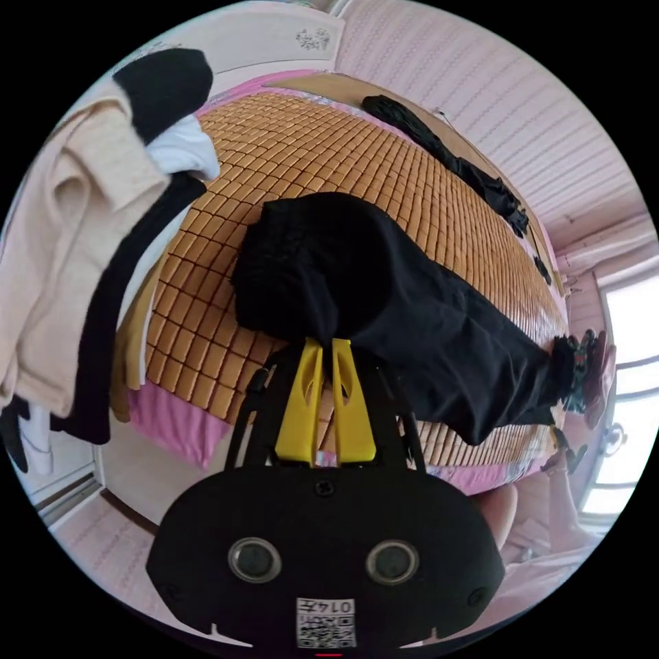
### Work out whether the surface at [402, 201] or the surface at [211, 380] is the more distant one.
the surface at [402, 201]

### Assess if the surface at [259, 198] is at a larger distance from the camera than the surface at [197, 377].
yep

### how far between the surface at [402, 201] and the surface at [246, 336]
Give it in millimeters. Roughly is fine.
roughly 423 millimetres

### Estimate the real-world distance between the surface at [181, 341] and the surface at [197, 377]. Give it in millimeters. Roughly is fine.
roughly 53 millimetres

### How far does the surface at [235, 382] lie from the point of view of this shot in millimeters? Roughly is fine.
roughly 223 millimetres

